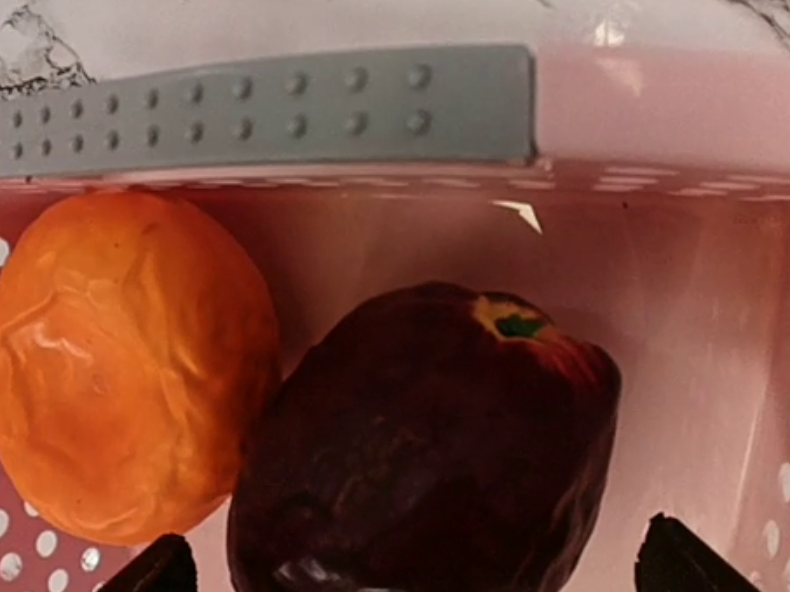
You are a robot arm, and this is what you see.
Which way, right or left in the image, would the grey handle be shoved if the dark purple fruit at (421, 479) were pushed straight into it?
left
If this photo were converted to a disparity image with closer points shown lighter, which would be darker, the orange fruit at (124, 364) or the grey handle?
the orange fruit
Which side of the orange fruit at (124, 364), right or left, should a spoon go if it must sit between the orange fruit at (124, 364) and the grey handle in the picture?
right
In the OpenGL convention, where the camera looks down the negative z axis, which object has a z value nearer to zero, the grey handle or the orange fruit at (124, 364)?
the grey handle
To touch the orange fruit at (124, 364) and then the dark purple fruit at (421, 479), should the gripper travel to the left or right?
right
